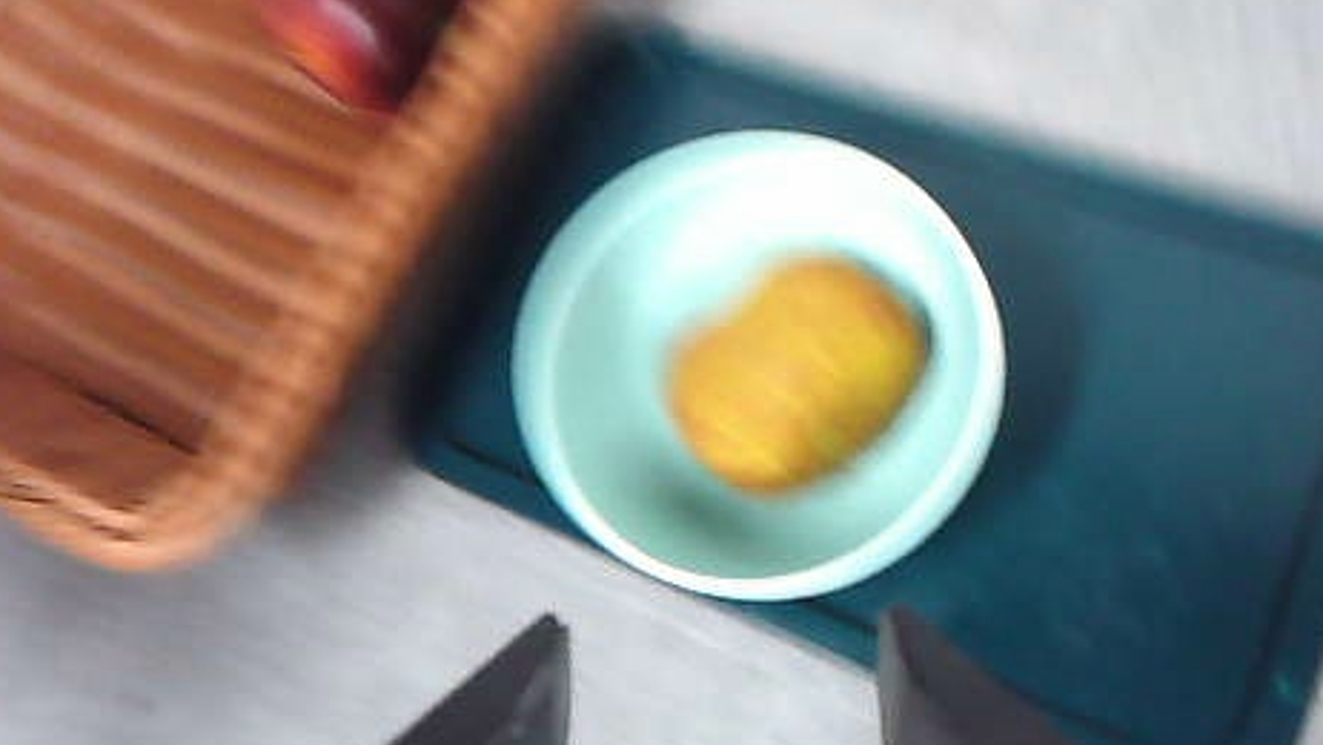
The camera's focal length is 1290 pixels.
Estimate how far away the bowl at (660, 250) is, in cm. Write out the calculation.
True span: about 12.1 cm
Edge pixels: (589, 535), (926, 199)
Span in pixels = sqrt((926 - 589)^2 + (535 - 199)^2) = 476 px
Distance = focal length * true span / span in pixels = 1290 * 12.1 / 476 = 32.8 cm
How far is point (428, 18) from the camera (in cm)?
39.2
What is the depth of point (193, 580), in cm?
40.4
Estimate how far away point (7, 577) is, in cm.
41.8
